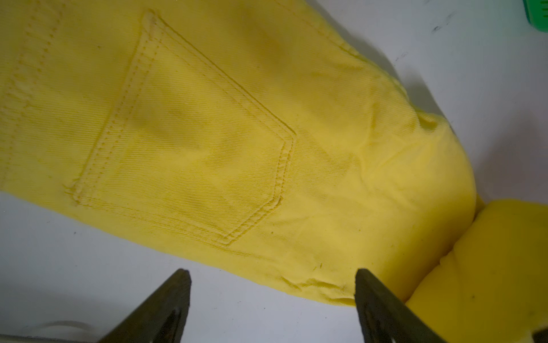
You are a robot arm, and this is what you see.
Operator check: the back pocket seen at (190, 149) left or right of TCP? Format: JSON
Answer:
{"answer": "left"}
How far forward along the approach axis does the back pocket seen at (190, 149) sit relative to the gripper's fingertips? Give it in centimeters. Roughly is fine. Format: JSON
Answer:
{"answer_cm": 7}
